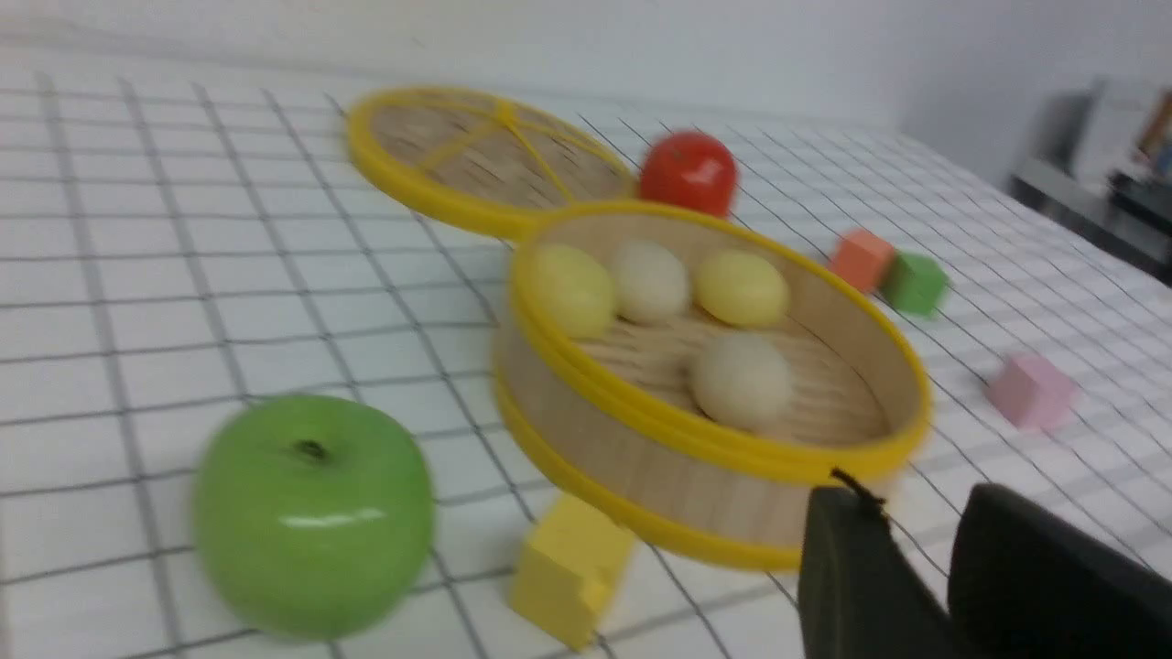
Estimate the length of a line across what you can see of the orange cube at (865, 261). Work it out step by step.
Actual size ≈ 4.0 cm
Edge pixels: (837, 248), (886, 272)
Size in pixels = √((886 − 837)² + (272 − 248)²) = 55 px
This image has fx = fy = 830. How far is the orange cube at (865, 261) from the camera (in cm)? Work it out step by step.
Depth = focal length × actual size ÷ size in pixels = 830 × 4.0 ÷ 55 = 60.4 cm
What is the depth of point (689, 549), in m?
0.36
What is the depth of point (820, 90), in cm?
99.4
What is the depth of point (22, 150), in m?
0.47
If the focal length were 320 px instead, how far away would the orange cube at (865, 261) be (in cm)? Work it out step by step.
Depth = focal length × actual size ÷ size in pixels = 320 × 4.0 ÷ 55 = 23.3 cm
